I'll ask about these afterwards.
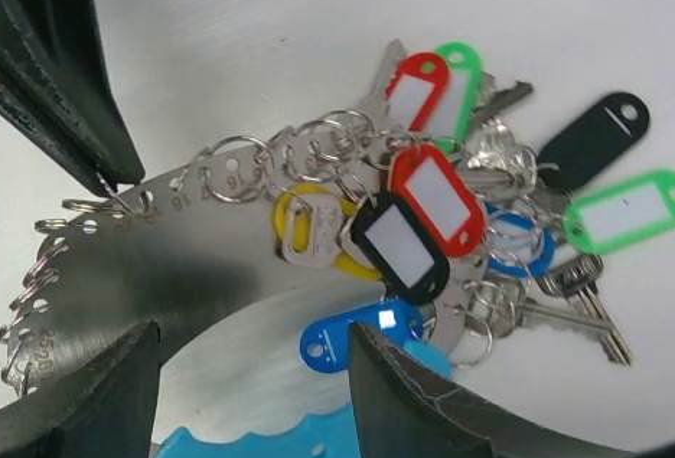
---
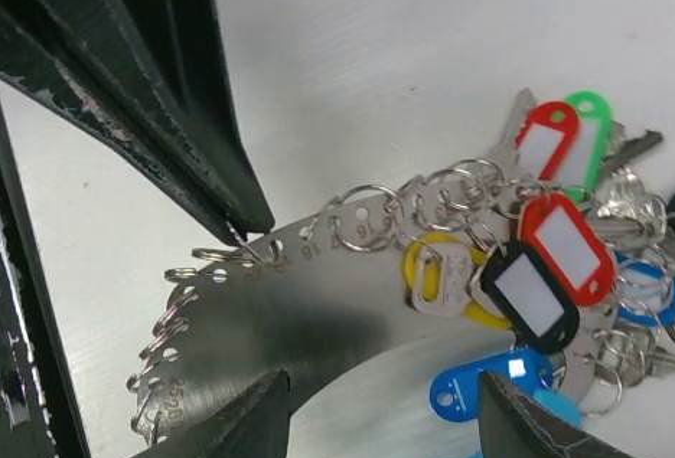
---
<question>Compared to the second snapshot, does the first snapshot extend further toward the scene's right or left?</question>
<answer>Right.</answer>
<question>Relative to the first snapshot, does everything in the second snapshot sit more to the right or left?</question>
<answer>Right.</answer>
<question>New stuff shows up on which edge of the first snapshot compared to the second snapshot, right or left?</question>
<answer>Right.</answer>
